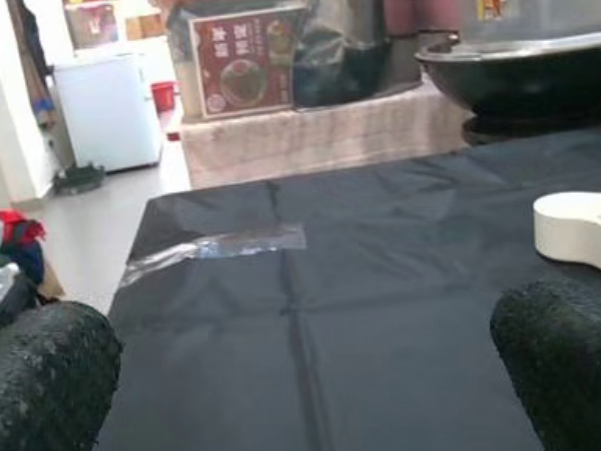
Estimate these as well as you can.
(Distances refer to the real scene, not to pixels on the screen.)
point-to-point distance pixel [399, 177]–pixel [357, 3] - 64.3 centimetres
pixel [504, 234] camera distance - 52.0 centimetres
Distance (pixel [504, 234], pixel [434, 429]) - 24.7 centimetres
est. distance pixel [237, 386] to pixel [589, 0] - 78.0 centimetres
